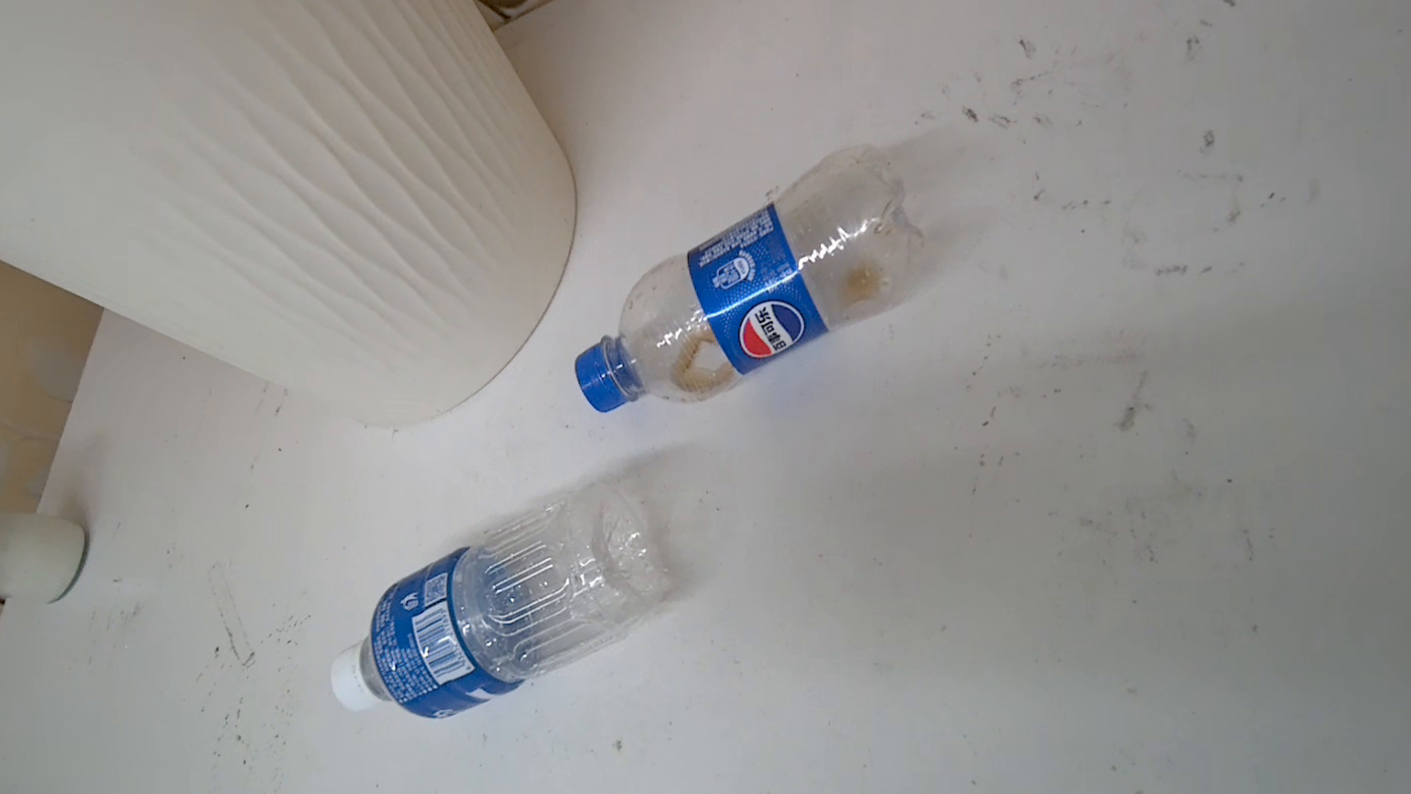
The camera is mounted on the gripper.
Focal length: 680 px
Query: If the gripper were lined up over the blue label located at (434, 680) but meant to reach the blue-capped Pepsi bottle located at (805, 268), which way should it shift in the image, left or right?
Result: right
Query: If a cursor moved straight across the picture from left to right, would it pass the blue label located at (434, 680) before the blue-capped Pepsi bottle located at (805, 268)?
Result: yes
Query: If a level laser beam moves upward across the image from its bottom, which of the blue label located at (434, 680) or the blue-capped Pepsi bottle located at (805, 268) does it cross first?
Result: the blue label
